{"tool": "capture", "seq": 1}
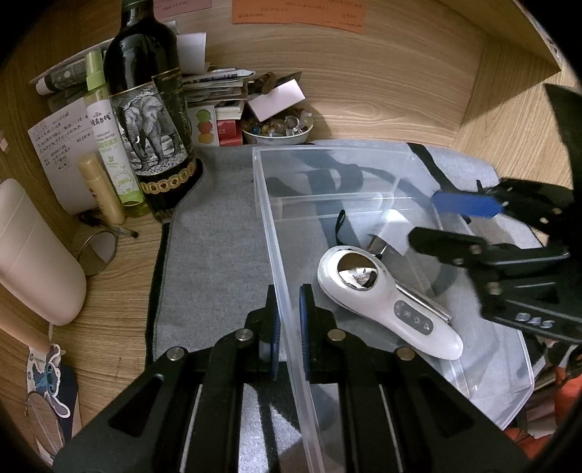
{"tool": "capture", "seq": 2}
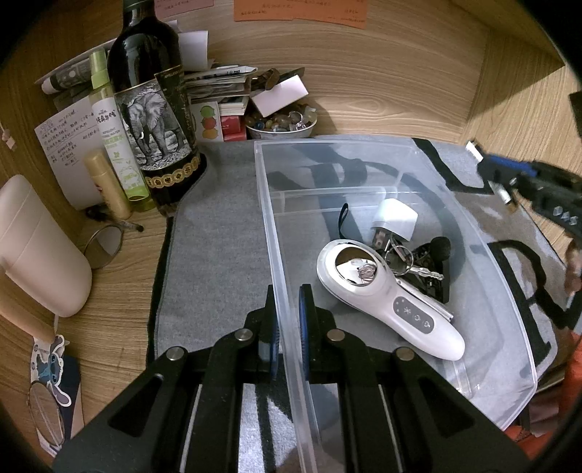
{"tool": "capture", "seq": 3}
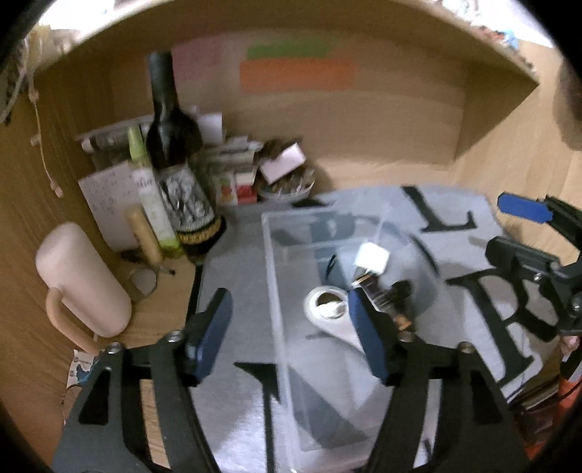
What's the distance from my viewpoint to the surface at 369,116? Approx. 15.2 inches.
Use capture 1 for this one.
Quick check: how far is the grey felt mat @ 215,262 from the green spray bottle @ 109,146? Approx. 6.7 inches.
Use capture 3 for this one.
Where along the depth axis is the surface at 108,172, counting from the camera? Approx. 8.9 inches.
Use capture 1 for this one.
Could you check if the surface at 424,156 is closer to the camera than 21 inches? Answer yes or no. Yes.
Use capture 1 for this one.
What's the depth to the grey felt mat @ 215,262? Approx. 7.5 inches.
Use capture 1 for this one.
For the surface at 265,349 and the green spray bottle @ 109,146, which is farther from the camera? The green spray bottle @ 109,146.
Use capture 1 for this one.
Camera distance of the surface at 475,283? Approx. 3.0 inches.
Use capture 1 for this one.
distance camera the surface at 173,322 Approx. 6.0 inches.
